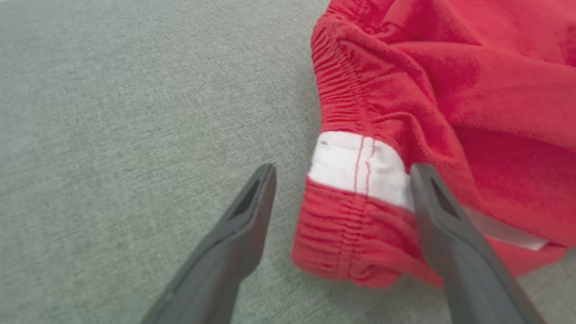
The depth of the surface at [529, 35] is 0.12 m.
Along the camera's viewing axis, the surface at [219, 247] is 0.08 m out.
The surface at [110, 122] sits 0.16 m from the camera.
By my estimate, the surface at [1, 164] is 0.14 m from the camera.
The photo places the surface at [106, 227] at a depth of 0.13 m.
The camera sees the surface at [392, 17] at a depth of 0.14 m.
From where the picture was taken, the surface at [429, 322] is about 0.11 m away.
